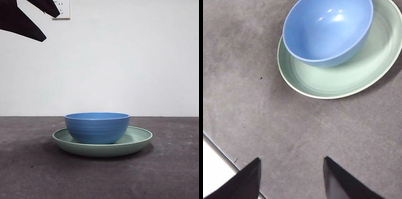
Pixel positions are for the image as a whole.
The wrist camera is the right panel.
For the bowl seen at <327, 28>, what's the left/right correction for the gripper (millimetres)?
right by 62 mm

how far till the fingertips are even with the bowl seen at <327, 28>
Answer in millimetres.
293 mm

